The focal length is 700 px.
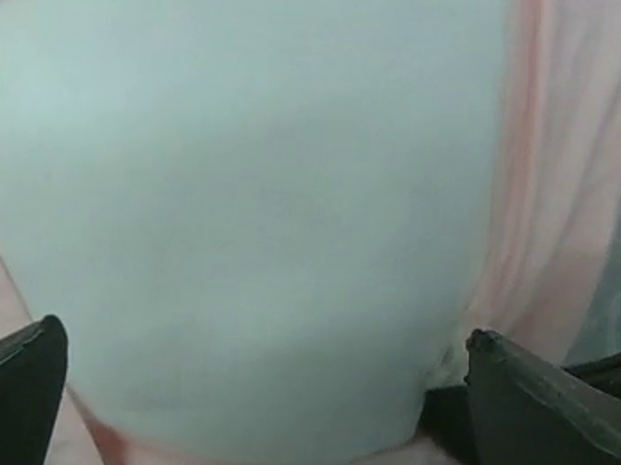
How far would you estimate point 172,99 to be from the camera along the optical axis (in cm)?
19.4

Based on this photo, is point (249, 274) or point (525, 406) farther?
point (249, 274)

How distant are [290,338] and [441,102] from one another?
89mm

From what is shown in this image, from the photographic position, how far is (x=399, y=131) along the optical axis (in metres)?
0.220

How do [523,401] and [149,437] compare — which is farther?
[149,437]

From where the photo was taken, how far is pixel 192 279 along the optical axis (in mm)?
207

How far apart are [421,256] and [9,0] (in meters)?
0.141

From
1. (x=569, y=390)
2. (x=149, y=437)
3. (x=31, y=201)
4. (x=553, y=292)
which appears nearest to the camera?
(x=569, y=390)

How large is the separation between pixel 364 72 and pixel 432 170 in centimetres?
3.9

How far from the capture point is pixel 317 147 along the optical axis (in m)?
0.210

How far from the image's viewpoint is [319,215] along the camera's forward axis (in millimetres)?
214

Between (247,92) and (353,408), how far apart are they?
4.44 inches

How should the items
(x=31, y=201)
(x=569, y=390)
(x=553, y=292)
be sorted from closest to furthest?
(x=569, y=390) → (x=31, y=201) → (x=553, y=292)

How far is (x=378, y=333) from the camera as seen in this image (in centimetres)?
23.2

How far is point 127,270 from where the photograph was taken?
202 mm

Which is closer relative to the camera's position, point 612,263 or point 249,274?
point 249,274

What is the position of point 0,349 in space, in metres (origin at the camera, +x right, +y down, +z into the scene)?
(-0.056, 0.021, 0.123)

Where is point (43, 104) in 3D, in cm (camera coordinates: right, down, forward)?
(-7.1, -3.4, 18.5)

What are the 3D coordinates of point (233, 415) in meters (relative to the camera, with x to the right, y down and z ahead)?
(-0.025, 0.060, 0.225)

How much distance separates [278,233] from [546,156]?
10.2 cm

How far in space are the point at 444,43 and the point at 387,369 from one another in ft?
0.357

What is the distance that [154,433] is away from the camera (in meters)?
0.225

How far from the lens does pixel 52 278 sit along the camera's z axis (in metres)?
0.198
